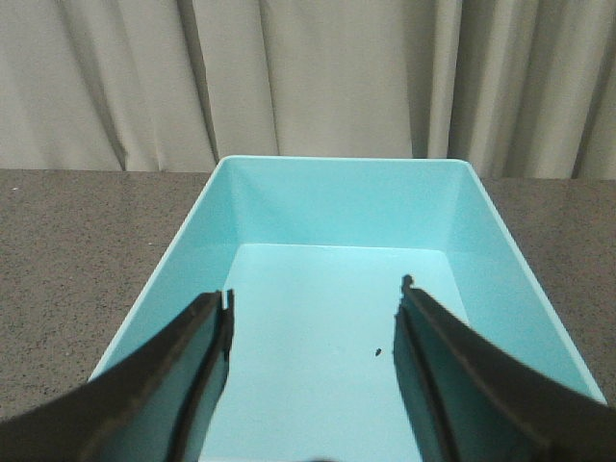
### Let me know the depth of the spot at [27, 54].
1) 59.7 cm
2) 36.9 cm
1) 59.7 cm

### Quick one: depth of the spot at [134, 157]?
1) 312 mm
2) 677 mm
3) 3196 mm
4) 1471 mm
2) 677 mm

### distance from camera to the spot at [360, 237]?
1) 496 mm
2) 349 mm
1) 496 mm

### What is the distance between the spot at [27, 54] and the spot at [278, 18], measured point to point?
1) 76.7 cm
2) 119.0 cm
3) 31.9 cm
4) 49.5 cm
3) 31.9 cm

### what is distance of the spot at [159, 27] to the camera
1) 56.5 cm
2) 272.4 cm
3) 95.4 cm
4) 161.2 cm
1) 56.5 cm

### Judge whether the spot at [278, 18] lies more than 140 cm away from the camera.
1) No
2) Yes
1) No

